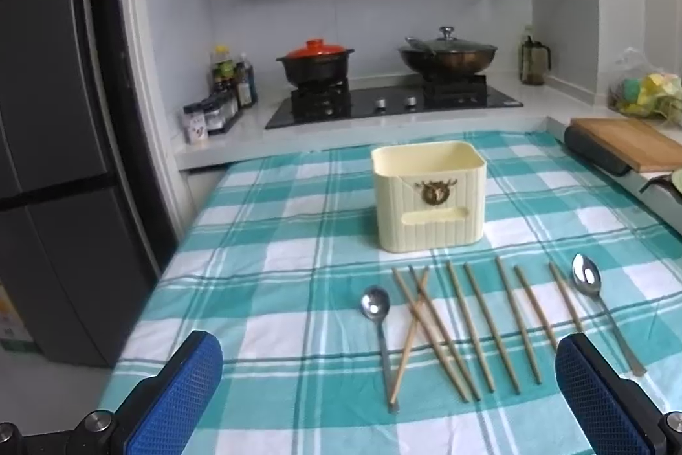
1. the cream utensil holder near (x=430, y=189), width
15 cm
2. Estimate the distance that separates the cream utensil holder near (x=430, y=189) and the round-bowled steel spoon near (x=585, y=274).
24 cm
